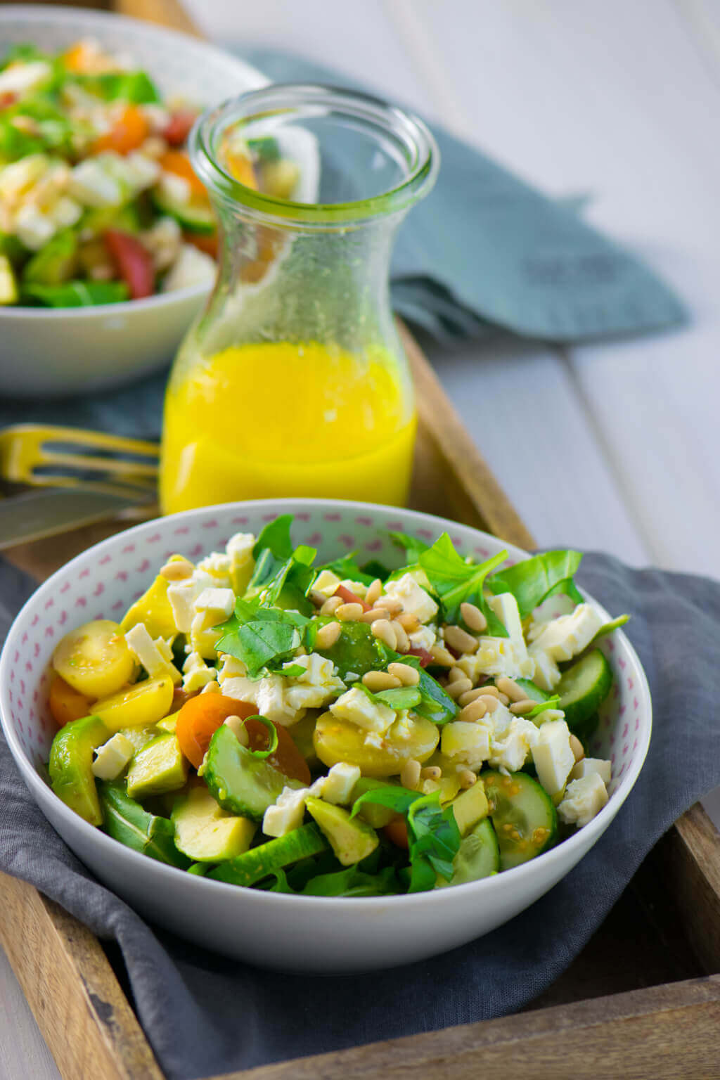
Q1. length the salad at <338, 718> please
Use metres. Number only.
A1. 0.136

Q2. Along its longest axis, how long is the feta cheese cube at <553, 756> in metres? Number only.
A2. 0.020

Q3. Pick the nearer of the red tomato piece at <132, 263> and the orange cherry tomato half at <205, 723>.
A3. orange cherry tomato half

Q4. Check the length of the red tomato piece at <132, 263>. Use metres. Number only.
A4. 0.027

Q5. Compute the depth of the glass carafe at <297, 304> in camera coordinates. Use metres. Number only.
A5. 0.524

